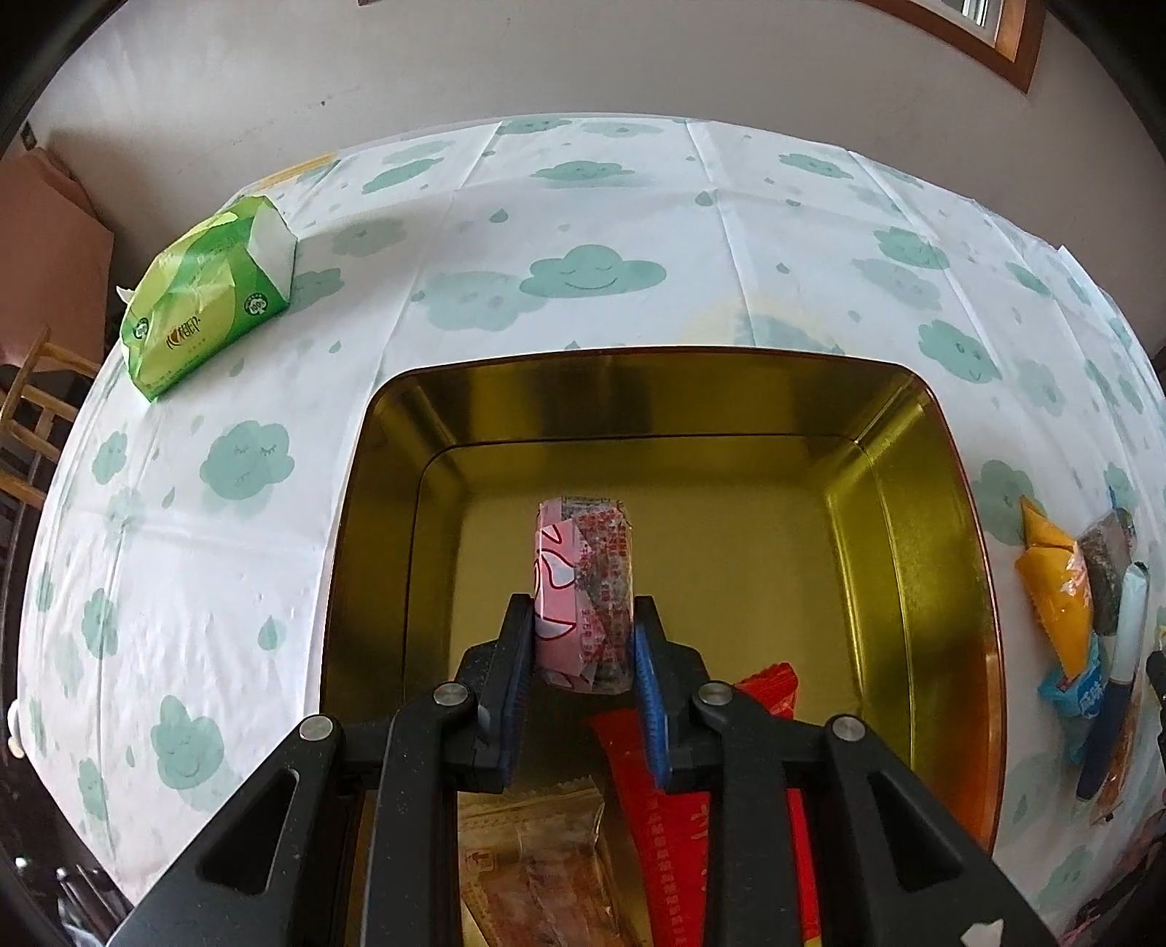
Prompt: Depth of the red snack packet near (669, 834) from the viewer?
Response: Around 3.9 inches.

